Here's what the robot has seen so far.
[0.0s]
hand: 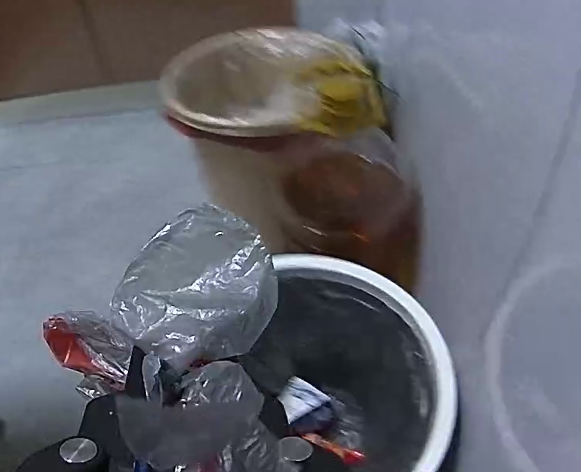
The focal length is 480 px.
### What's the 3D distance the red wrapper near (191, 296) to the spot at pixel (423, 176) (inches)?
18.4 inches

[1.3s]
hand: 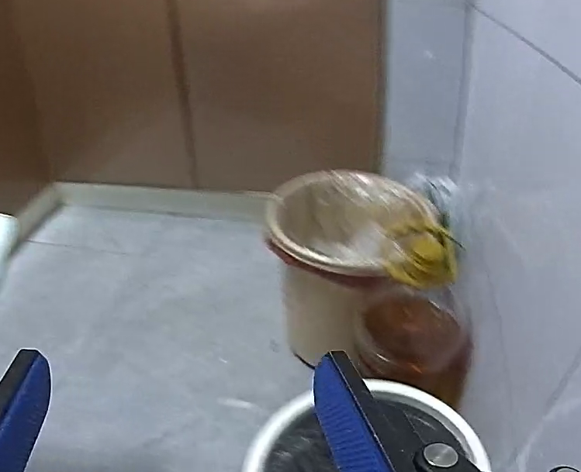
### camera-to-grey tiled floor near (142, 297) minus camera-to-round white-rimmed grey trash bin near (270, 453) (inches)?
22.3 inches

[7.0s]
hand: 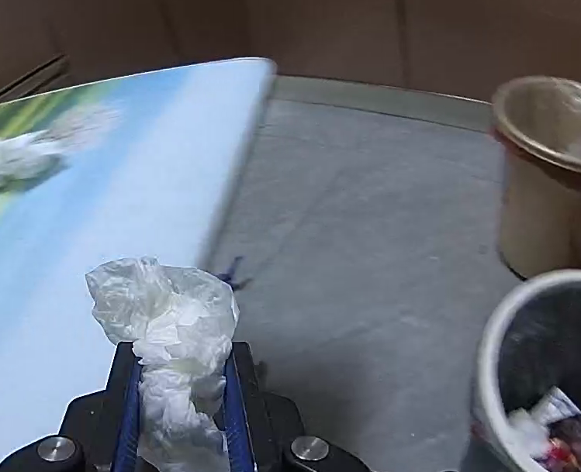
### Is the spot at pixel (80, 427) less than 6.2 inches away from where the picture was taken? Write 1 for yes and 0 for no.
1

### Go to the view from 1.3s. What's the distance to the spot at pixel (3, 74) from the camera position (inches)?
39.6 inches

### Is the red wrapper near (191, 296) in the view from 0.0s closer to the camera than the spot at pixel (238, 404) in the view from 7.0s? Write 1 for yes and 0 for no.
0

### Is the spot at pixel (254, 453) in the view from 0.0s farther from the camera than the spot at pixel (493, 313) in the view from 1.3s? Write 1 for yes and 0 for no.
0

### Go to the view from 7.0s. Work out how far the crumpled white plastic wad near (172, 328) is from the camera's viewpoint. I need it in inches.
4.9 inches

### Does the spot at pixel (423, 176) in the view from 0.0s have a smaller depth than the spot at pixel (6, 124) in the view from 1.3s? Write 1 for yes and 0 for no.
1

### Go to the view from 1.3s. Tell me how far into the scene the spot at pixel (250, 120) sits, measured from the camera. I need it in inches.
42.9 inches

